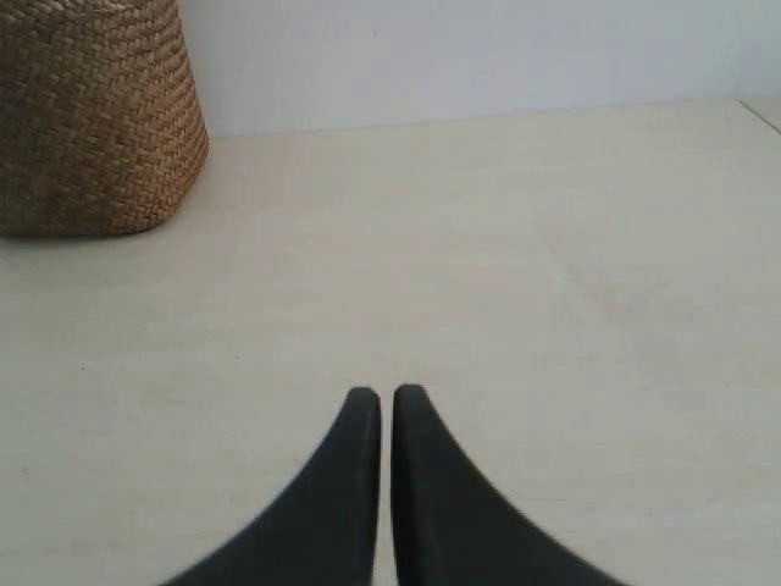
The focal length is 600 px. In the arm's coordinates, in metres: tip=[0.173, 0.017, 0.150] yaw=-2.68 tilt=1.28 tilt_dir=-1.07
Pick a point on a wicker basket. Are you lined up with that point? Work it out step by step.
Wicker basket: at (104, 143)
Going straight down, the gripper lands: below the picture
Gap right in the picture ≈ -0.230 m
Gap up in the picture ≈ 0.358 m
Picture right, in the arm's axes = (cos(yaw), sin(yaw)) = (cos(-2.68), sin(-2.68)) = (-0.895, -0.445)
Picture up, in the arm's axes = (-sin(yaw), cos(yaw)) = (0.445, -0.895)
Move = gap right × picture right + gap up × picture up = -0.230 × (-0.895, -0.445) + 0.358 × (0.445, -0.895) = (0.365, -0.218) m
New position = tip + move = (0.173, 0.017) + (0.365, -0.218) = (0.538, -0.201) m
Distance to move = √(0.365² + (-0.218)²) = 0.425 m
Lined up (within 0.02 m)? 0.425 ≥ 0.02, so no
